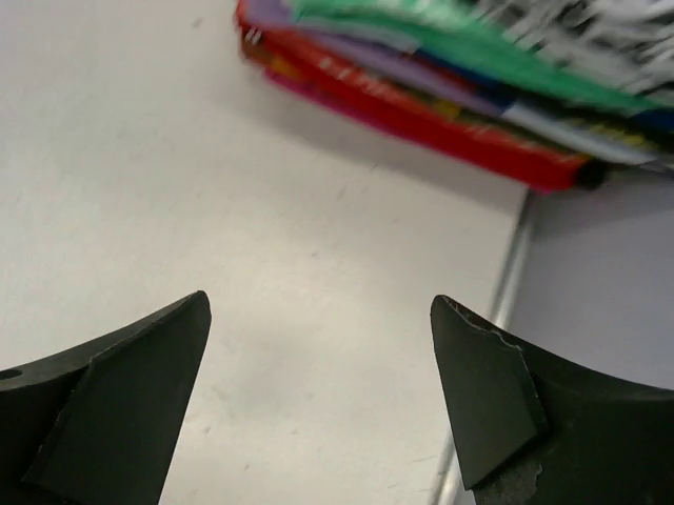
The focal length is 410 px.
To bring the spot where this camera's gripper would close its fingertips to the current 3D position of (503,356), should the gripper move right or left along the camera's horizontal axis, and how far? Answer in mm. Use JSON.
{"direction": "right", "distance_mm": 43}

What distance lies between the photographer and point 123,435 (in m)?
0.09

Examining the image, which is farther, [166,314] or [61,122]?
[61,122]

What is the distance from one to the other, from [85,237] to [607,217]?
1.608 feet

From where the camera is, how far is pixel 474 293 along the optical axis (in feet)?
1.43

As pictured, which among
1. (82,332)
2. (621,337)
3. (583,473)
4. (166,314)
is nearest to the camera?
(583,473)

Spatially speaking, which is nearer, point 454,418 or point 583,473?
point 583,473

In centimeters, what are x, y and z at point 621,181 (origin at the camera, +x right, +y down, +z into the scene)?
(26.0, -7.1, 37.3)

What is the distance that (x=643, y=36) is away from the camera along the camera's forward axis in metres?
0.21

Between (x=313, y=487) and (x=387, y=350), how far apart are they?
0.15 m

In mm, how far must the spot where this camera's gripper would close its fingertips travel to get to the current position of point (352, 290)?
271

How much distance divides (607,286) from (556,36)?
0.23 meters

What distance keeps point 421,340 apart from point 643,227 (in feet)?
0.71

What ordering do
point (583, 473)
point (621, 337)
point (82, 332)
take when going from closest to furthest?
1. point (583, 473)
2. point (621, 337)
3. point (82, 332)

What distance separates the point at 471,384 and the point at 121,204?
0.39 m

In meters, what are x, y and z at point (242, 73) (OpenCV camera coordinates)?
(-0.098, -0.193, 0.425)

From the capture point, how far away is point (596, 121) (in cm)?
26.9

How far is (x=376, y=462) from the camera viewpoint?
1.333 feet

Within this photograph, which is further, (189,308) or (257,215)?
(257,215)

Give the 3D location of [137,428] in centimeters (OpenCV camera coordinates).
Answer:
(-4.7, 4.0, 9.6)

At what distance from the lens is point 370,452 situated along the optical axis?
40.6cm

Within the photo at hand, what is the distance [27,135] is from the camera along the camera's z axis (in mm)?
393

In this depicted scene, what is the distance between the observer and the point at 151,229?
40.0cm

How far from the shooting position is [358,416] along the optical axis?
1.340 ft

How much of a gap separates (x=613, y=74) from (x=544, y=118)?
56 mm

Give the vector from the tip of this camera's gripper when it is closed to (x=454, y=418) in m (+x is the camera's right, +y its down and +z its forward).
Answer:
(0.041, 0.031, -0.027)

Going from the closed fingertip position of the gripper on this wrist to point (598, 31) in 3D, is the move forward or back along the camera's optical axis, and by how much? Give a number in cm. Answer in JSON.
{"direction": "forward", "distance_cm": 6.1}
